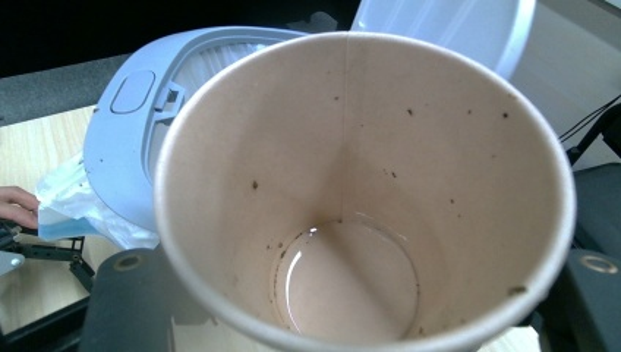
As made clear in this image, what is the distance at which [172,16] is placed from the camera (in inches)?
55.89

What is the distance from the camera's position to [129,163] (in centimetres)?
17.0

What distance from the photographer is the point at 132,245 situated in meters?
0.169

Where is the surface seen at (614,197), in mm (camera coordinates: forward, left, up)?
(889, -855, -61)

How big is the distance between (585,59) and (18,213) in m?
1.626

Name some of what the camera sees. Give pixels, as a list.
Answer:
- cup (409, 132)

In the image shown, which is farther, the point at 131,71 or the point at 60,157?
the point at 60,157

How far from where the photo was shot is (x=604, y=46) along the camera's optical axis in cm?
110.7

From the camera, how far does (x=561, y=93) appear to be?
1.279 meters

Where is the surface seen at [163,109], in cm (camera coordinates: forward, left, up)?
(20.2, 9.3, 4.2)

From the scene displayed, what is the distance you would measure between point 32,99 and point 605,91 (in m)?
2.264

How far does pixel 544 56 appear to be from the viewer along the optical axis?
1278 mm

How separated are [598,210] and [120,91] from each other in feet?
3.673

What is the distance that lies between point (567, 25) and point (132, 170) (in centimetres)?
155.0

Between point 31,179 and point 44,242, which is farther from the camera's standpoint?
point 31,179

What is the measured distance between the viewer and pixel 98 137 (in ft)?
0.590

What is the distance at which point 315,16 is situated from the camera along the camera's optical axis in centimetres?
173.5

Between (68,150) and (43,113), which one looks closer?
(68,150)
